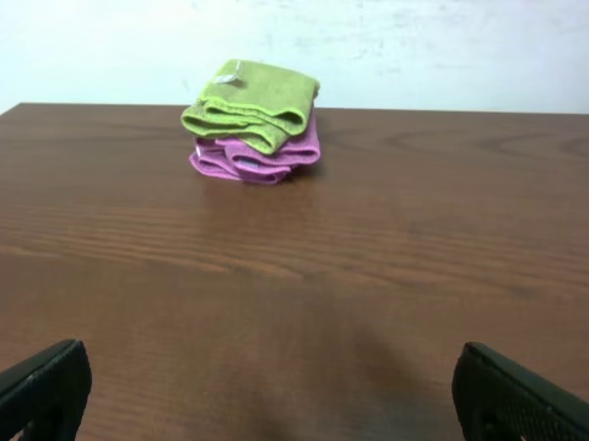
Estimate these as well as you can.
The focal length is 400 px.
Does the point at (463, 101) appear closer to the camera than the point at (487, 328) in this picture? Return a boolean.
false
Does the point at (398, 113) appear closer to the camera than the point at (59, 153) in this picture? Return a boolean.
false
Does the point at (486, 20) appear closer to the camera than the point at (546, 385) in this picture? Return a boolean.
false
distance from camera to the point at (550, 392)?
7.0 cm
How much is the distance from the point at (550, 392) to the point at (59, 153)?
56.8 cm
